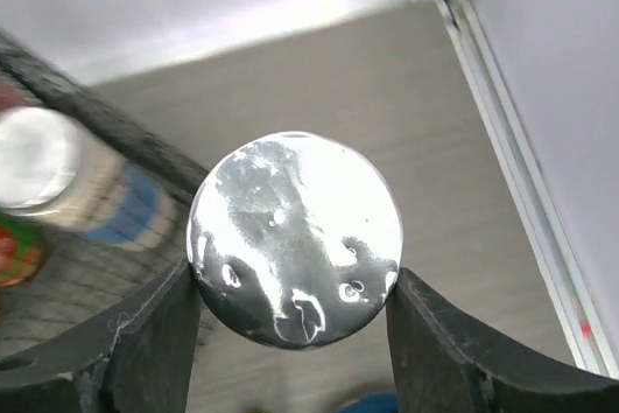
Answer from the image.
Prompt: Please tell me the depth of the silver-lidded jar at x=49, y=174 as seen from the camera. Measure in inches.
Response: 10.3in.

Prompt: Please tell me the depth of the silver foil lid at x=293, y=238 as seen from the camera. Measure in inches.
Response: 5.0in.

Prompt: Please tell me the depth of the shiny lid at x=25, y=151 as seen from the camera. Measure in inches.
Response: 10.4in.

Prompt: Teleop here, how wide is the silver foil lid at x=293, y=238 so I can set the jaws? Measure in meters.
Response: 0.054m.

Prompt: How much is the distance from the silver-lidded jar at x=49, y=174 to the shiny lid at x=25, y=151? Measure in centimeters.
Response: 2.0cm.

